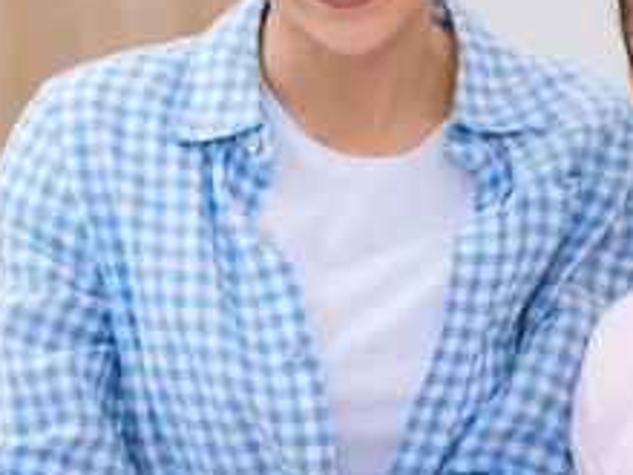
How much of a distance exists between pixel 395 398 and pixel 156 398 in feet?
0.57

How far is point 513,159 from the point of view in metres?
1.86

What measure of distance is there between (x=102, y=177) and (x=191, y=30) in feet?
5.87

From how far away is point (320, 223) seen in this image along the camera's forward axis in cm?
187

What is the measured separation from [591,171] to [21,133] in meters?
0.42

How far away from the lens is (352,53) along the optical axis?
5.99 feet

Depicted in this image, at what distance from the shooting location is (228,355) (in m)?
1.82

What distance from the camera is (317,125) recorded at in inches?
74.5

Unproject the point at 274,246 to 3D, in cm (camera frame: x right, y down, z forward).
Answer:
(-3, 1, 184)

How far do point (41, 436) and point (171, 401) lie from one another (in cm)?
12

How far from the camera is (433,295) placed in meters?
1.85

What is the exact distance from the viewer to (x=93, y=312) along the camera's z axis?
1836mm

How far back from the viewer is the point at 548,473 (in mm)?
1799

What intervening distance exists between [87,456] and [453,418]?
0.85ft

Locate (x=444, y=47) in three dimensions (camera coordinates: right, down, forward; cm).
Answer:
(10, -15, 195)

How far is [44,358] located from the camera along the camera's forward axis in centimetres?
179

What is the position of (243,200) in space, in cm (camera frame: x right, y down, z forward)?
(-5, -3, 185)

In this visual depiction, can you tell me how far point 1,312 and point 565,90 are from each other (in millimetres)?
452
